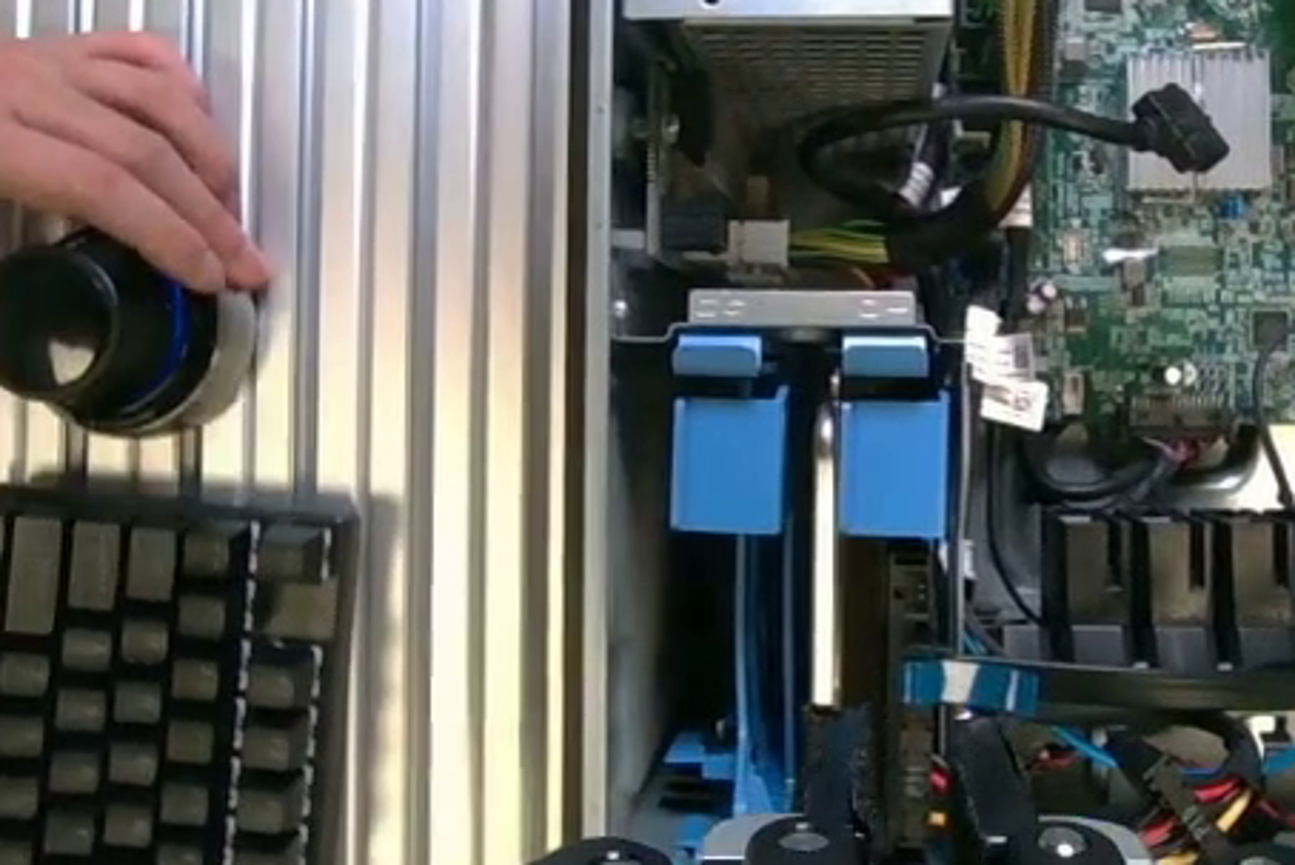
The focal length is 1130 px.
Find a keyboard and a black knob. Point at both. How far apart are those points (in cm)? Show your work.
Keyboard: pixel (121, 740), depth ≈ 34.6 cm
Black knob: pixel (109, 335), depth ≈ 33.6 cm
Difference across the image ≈ 12.7 cm
Depth difference = 34.6 − 33.6 = 1.0 cm
Total distance = √(difference across the image² + depth difference²) = √(12.7² + 1.0²) = 12.7 cm
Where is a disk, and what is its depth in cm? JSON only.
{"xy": [874, 680], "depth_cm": 22.1}
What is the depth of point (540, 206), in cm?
38.2
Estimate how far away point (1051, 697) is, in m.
0.209
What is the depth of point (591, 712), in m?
0.202
